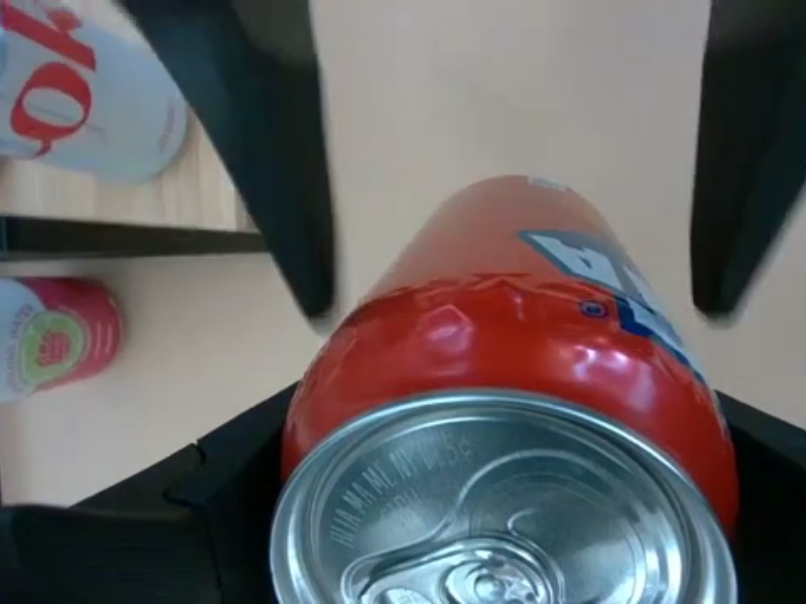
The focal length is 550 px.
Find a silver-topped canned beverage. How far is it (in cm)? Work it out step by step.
Pixel: (481, 495)
Endpoints: (282, 497), (702, 497)
Span in the image = 702 − 282 = 420 px
Actual span ≈ 5.4 cm
Depth = focal length × actual span / span in the image = 550 × 5.4 / 420 = 7.1 cm
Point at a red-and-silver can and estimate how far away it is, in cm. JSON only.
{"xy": [507, 447], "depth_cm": 6.8}
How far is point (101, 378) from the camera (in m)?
0.351
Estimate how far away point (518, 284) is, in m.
0.078
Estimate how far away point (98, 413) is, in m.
0.353
